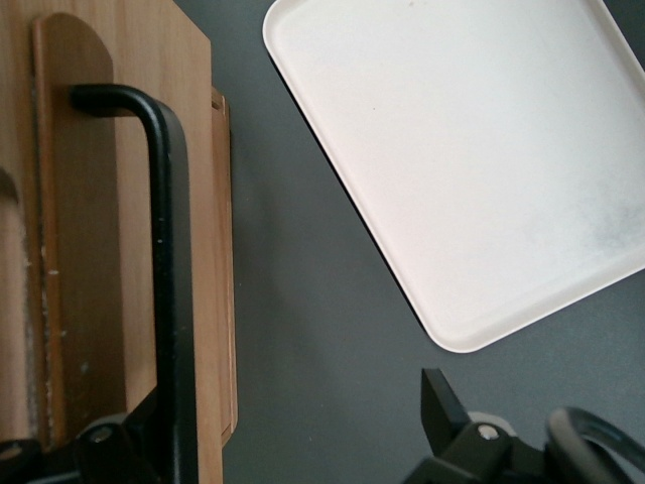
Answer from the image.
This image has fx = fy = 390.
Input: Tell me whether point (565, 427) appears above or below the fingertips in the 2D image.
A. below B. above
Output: A
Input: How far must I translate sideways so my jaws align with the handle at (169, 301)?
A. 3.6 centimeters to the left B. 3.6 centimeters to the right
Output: A
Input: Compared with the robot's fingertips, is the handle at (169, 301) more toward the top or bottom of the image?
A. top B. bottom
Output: A
